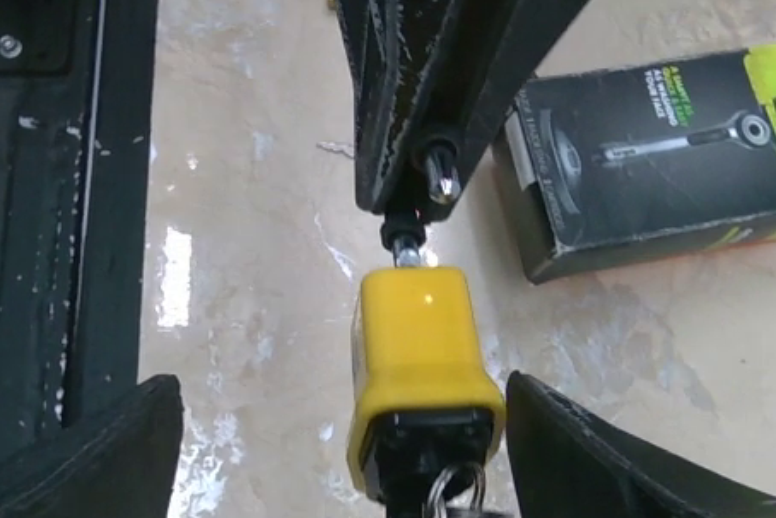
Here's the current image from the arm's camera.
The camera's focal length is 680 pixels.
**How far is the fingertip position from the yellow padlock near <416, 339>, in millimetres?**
27

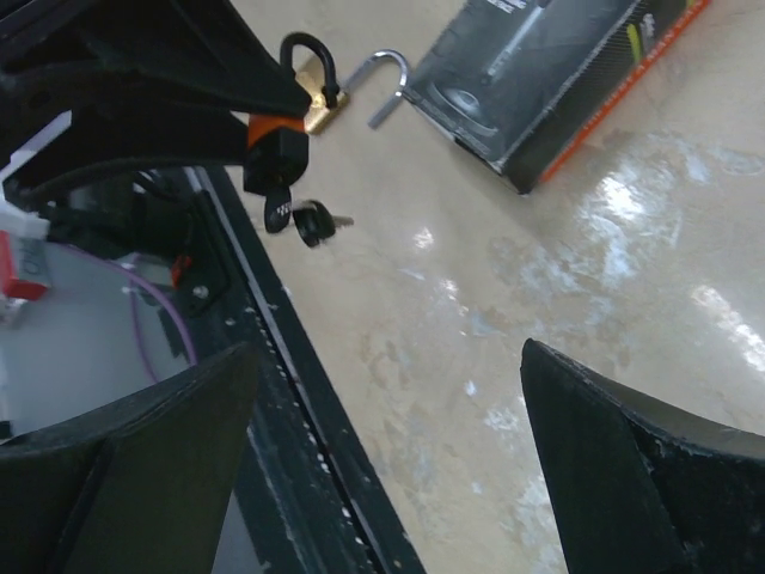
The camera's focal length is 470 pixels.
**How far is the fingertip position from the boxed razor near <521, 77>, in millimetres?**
202

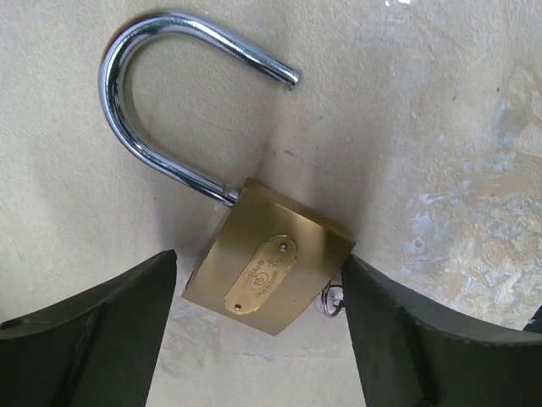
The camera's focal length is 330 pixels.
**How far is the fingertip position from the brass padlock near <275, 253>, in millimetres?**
19

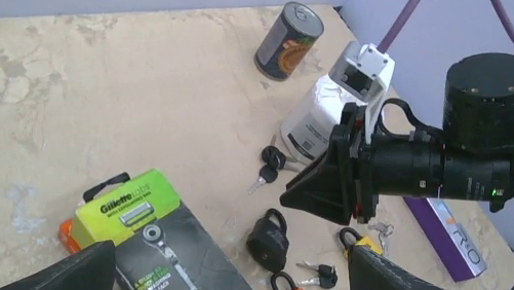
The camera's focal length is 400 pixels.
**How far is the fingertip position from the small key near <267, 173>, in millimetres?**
441

